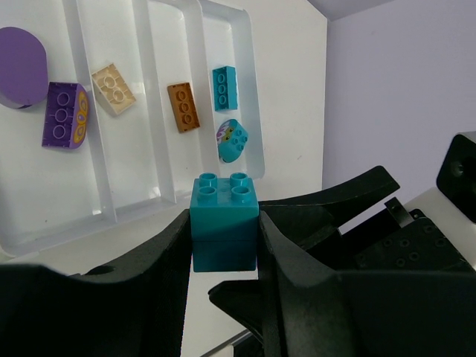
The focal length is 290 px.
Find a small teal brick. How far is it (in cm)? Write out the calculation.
Position in the image: (225, 96)
Edges: (223, 67), (226, 109)
Apparent size = √((226 - 223)² + (109 - 67)²) = 42 px
Physical size ≈ 6.5 cm
Distance from the camera = focal length × physical size / apparent size = 290 × 6.5 / 42 = 44.9 cm
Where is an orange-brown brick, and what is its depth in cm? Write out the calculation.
Position in the image: (181, 94)
Edges: (178, 84), (189, 129)
Apparent size = √((189 - 178)² + (129 - 84)²) = 46 px
Physical size ≈ 6.3 cm
Distance from the camera = focal length × physical size / apparent size = 290 × 6.3 / 46 = 39.7 cm
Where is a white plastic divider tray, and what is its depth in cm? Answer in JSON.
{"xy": [134, 166], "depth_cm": 36.0}
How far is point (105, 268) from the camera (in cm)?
7.5
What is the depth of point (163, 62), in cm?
38.3
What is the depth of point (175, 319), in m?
0.097
